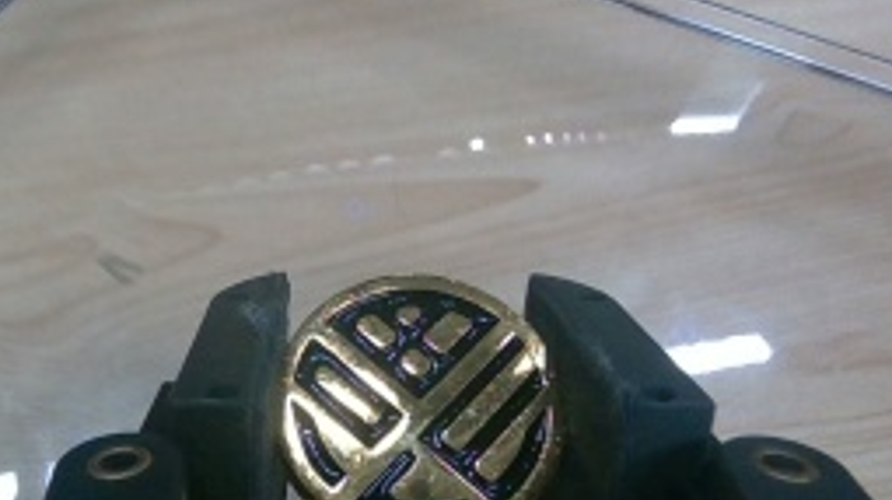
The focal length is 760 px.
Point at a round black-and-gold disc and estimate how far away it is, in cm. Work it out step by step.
Position in the image: (414, 400)
Edges: (285, 416), (550, 416)
Span in the image = 550 - 285 = 265 px
Actual span ~ 3.1 cm
Depth = focal length * actual span / span in the image = 760 * 3.1 / 265 = 8.9 cm
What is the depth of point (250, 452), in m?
0.077
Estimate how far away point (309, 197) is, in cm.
16.8
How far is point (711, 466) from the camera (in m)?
0.074
